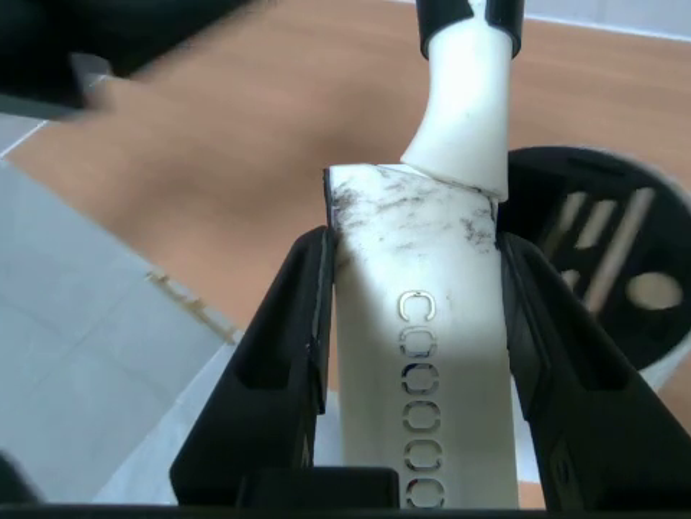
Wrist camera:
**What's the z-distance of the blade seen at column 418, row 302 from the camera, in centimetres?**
12.5 cm

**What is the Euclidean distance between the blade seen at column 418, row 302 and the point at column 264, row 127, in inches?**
24.9 in

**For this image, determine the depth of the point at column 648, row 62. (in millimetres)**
542 mm

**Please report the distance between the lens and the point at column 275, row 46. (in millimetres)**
844 mm

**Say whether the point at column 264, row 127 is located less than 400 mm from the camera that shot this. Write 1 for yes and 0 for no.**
0

